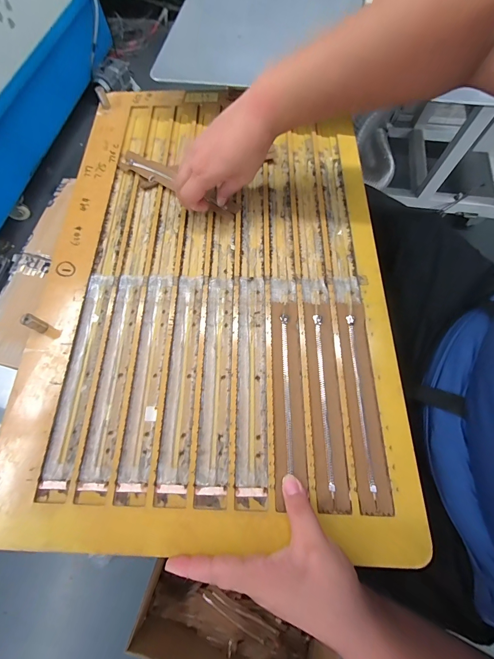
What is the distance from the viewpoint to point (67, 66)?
1370 millimetres

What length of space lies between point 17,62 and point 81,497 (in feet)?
5.64

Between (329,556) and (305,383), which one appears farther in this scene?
(305,383)

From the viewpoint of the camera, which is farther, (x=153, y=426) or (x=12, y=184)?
(x=12, y=184)

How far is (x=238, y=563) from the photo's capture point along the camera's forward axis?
251mm

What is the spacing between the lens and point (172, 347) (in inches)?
13.61

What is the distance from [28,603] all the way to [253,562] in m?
1.39

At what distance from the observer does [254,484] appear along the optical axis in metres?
0.30

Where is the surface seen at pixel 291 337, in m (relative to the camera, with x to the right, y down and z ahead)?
(0.054, 0.010, 0.354)

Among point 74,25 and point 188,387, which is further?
point 74,25

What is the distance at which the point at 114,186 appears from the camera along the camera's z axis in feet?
1.43

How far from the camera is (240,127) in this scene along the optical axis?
313mm

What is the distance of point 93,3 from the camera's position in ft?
4.58

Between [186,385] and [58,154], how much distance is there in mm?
1826

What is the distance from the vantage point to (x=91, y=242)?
39.3 cm

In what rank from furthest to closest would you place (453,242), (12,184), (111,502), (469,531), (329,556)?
(12,184), (453,242), (469,531), (111,502), (329,556)

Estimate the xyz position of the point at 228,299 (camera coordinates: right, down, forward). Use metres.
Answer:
(-0.025, -0.041, 0.370)

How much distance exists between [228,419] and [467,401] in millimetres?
272

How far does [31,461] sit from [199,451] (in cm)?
18.1

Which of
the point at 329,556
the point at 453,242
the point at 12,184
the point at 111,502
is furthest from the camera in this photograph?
the point at 12,184

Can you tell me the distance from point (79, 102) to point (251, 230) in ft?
6.14

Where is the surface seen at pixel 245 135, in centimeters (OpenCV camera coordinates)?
(-0.2, -22.0, 31.4)

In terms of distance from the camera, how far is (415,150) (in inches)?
54.67
